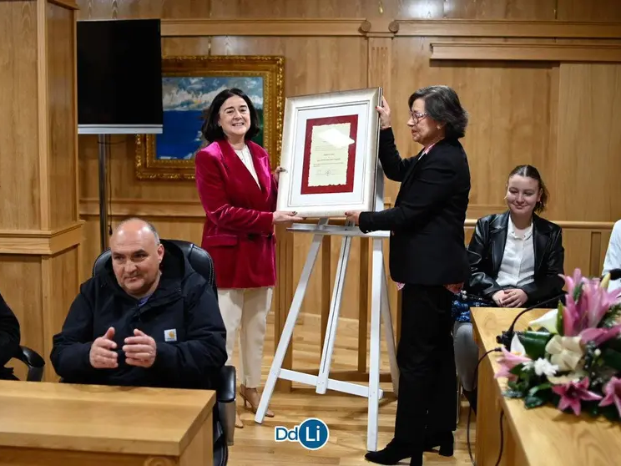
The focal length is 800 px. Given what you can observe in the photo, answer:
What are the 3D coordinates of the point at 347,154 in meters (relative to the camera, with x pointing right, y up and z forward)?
(0.15, 0.32, 3.31)

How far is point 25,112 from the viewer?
3.36 metres

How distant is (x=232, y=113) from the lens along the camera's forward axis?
3.46m

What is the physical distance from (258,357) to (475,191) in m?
2.33

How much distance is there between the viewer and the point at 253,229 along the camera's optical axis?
3.44 m

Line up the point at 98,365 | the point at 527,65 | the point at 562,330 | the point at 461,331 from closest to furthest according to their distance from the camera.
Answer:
the point at 562,330 < the point at 98,365 < the point at 461,331 < the point at 527,65

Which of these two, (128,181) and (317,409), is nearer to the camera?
(317,409)

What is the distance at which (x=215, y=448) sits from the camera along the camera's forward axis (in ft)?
7.42

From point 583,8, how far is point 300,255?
8.11ft

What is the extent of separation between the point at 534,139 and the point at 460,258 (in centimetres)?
263

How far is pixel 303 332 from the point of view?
5340 millimetres

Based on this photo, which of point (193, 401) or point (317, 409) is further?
point (317, 409)

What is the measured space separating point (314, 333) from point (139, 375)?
123 inches

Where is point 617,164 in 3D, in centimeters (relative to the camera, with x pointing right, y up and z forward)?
(202, 45, 527)

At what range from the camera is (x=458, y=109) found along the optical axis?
298cm

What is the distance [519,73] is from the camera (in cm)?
527

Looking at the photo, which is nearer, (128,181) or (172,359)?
(172,359)

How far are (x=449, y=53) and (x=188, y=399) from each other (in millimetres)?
3881

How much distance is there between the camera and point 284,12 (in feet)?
17.6

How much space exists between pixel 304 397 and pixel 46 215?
60.9 inches

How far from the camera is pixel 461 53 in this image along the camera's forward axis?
5.22 m

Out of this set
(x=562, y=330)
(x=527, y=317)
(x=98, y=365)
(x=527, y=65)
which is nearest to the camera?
(x=562, y=330)

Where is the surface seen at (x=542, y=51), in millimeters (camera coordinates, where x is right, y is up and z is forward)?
(1510, 1179, 5194)
